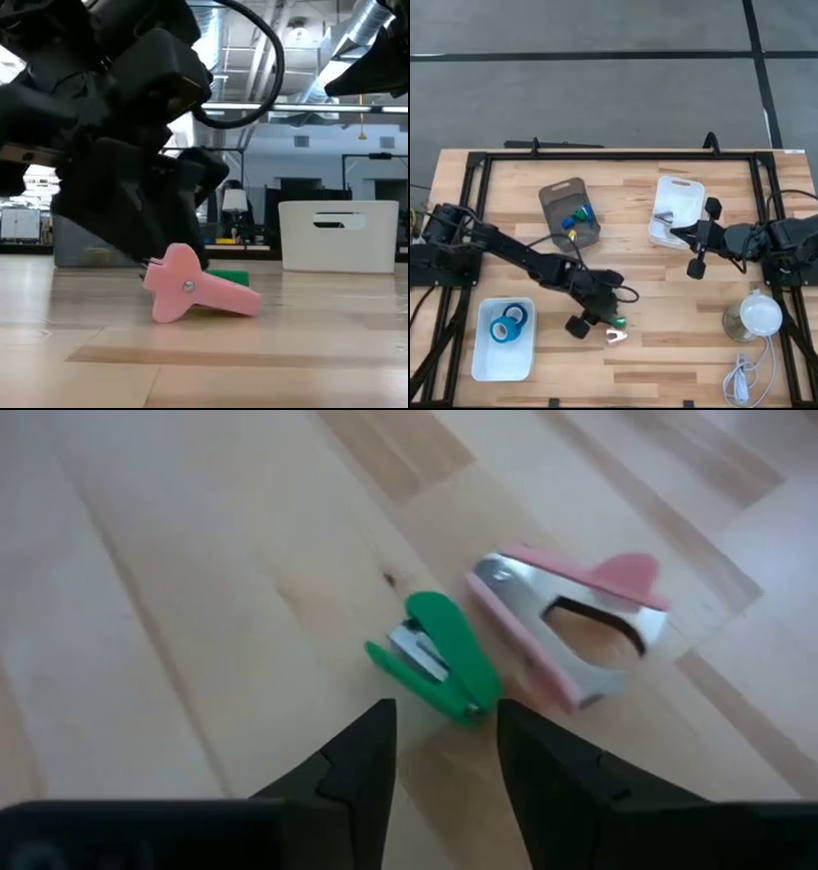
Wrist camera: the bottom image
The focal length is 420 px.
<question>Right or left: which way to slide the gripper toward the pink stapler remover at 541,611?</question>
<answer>right</answer>
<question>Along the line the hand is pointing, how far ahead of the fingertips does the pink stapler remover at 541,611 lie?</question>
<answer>~1.8 cm</answer>
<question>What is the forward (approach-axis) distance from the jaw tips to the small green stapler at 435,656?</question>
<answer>~1.3 cm</answer>
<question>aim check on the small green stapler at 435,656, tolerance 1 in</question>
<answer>yes</answer>
